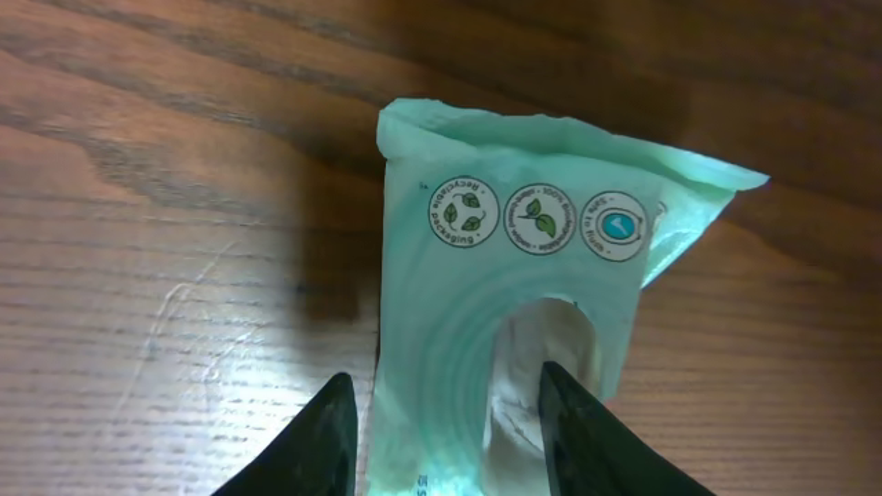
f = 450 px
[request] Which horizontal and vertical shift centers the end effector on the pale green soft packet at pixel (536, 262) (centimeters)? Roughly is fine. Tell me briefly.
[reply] I'd say 2 cm to the right and 3 cm up.
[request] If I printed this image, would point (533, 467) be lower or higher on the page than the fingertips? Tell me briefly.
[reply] Point (533, 467) is lower in the image.
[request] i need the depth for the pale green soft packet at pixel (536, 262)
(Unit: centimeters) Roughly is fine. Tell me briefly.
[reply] That's 10 cm.
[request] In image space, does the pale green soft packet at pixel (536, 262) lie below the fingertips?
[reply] No.
